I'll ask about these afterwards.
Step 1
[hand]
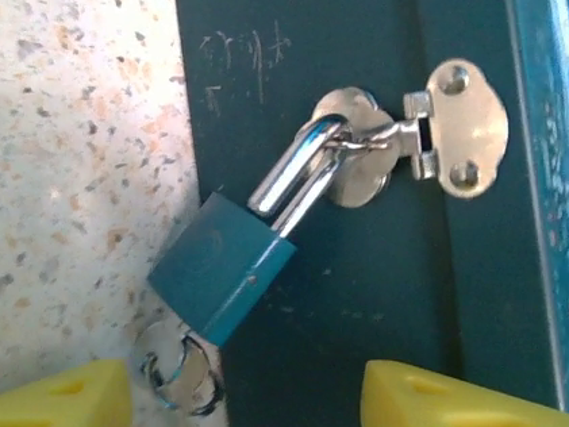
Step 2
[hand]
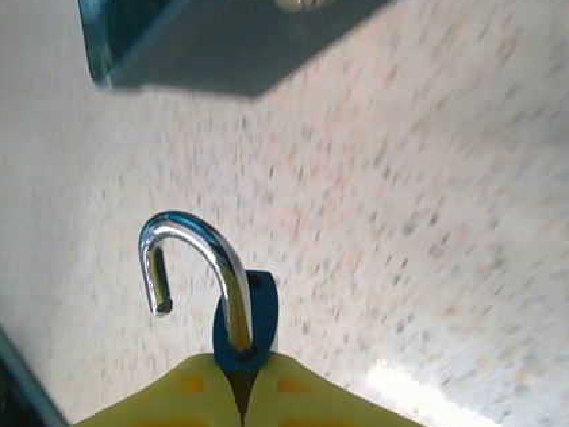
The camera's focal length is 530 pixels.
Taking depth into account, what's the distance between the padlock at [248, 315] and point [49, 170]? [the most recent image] 40.1 cm
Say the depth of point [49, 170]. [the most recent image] 43.5 cm
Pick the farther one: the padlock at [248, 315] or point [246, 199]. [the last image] point [246, 199]
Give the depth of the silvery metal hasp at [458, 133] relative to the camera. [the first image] 9.5 cm
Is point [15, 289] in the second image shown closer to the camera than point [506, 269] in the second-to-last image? no
